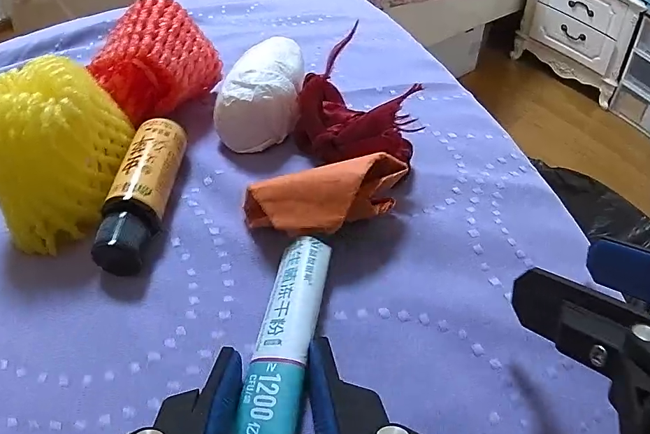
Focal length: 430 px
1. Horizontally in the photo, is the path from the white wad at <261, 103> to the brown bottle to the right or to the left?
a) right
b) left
b
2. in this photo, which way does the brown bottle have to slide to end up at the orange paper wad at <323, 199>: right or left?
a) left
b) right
b
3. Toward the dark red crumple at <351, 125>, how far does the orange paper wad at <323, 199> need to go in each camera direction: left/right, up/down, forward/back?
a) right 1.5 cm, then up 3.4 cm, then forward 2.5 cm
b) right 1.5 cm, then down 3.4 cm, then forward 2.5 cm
a
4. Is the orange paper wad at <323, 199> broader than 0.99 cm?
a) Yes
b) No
a
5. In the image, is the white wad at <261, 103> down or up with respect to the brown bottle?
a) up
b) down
a
